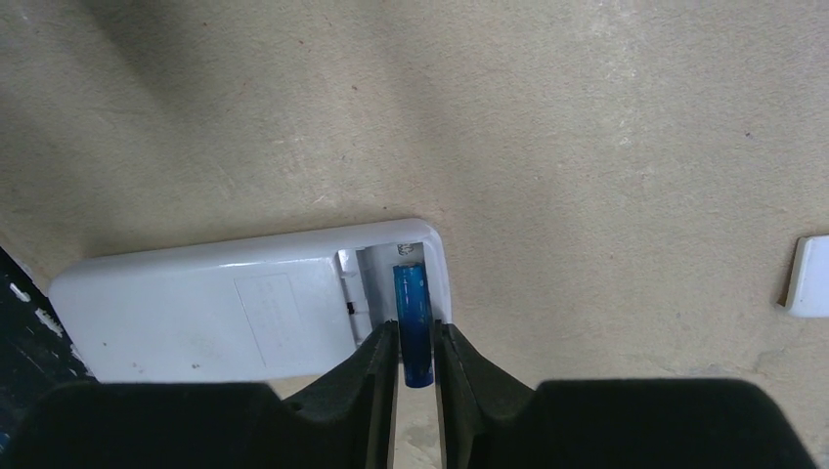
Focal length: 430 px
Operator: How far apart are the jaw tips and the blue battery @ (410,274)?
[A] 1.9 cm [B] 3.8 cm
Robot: [A]
